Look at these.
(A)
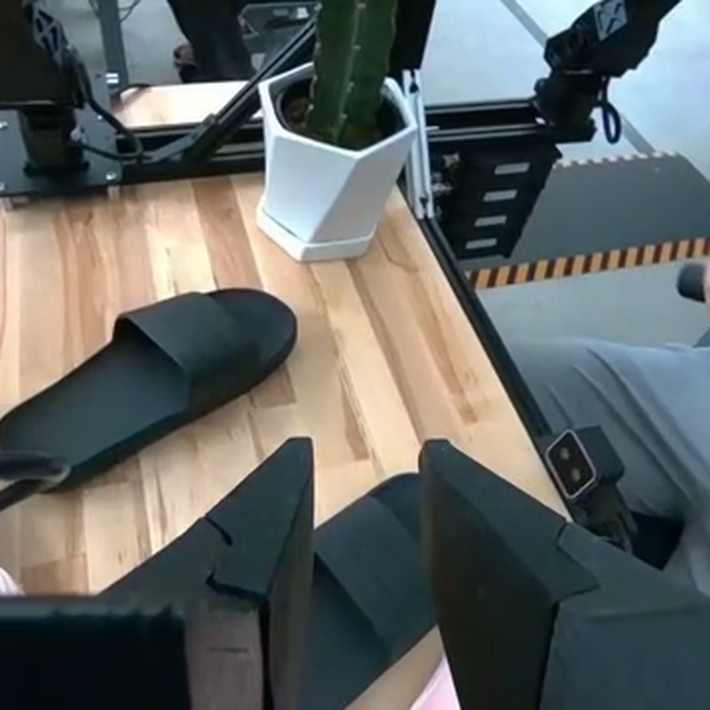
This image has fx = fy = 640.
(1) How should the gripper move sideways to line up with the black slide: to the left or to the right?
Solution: left
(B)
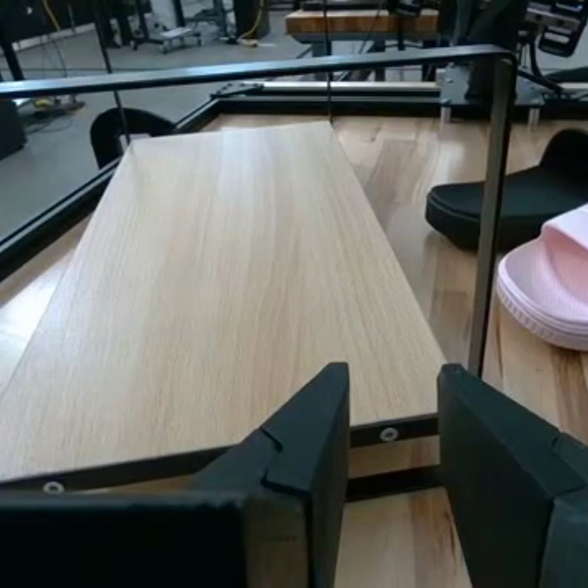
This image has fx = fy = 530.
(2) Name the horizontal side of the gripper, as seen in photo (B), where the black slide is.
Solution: right
